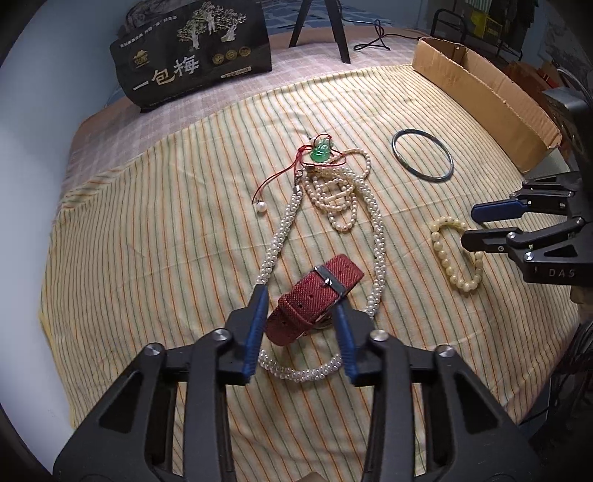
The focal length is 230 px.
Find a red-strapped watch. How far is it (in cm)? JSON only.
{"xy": [299, 308], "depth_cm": 10.1}
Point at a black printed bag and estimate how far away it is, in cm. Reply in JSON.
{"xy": [184, 54], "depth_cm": 22.2}
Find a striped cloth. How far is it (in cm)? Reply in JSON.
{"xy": [157, 248], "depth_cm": 17.3}
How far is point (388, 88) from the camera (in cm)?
25.1
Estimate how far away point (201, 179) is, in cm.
20.1
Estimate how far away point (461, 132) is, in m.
0.212
